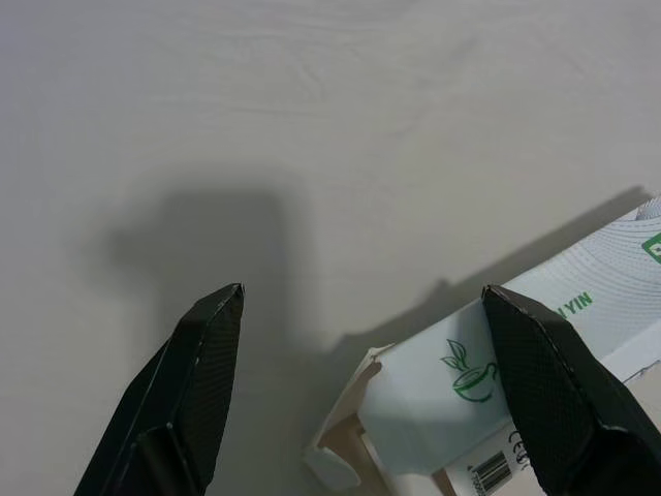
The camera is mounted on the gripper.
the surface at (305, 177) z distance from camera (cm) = 15.5
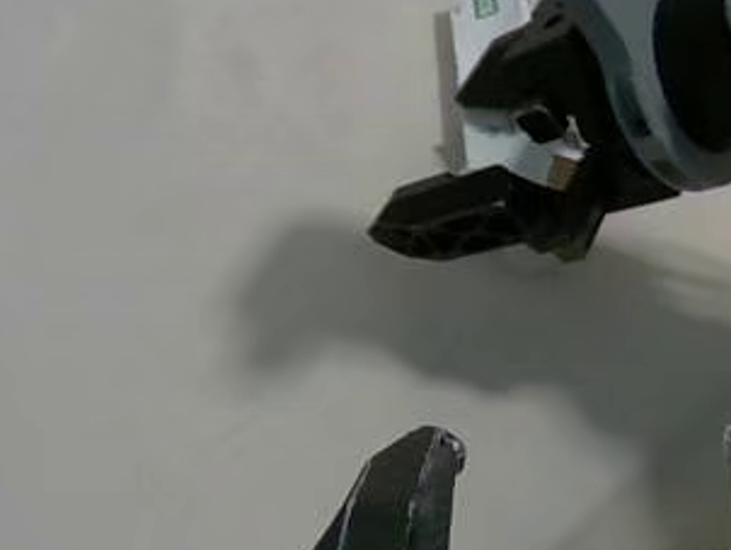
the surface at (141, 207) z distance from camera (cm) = 39.7
